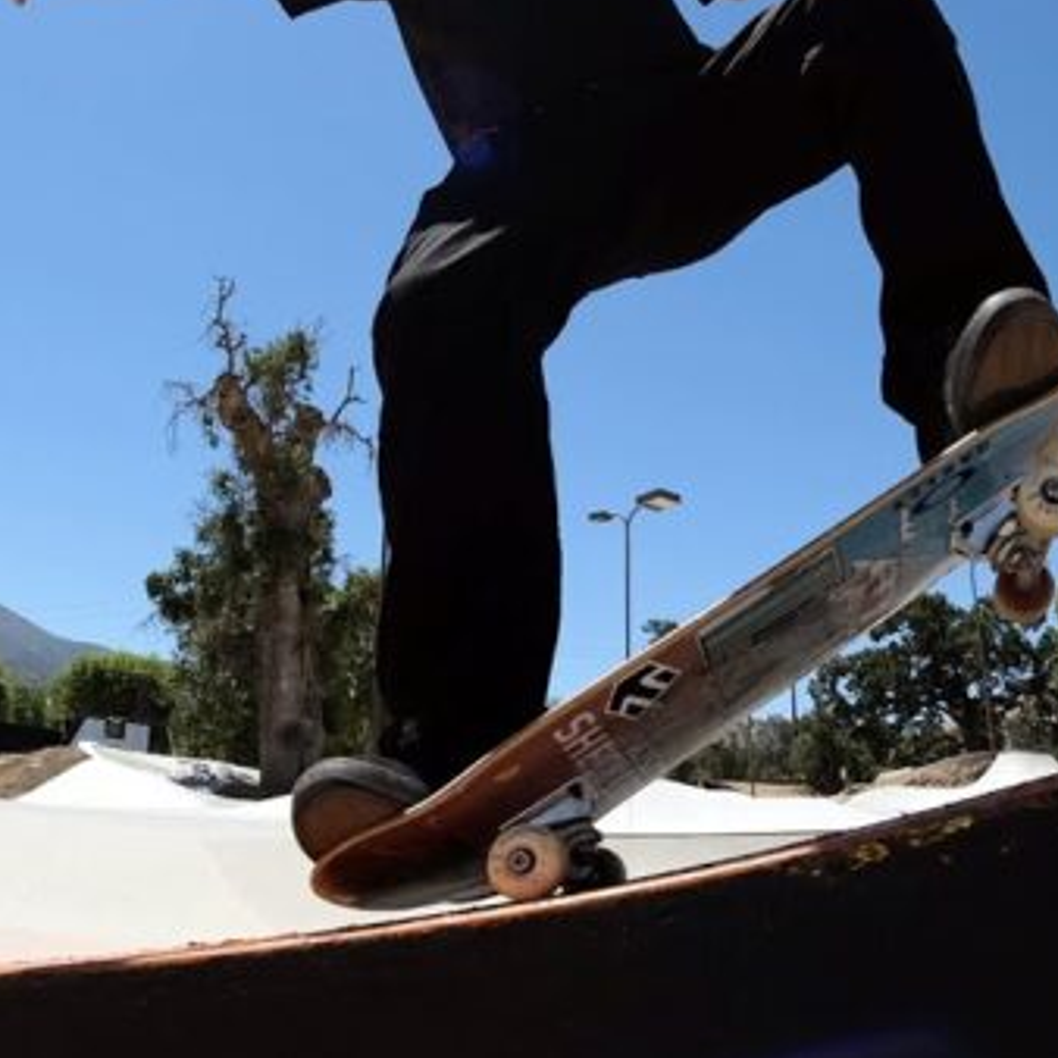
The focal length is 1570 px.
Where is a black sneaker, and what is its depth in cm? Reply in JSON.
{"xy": [1006, 358], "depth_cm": 133.7}
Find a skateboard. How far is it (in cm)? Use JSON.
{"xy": [740, 665], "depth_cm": 141.4}
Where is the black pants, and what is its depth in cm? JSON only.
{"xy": [608, 233], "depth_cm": 166.3}
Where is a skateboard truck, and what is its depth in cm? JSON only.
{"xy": [1031, 539], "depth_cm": 138.3}
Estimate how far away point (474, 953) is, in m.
0.855
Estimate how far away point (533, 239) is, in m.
1.617
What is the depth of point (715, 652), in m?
1.395
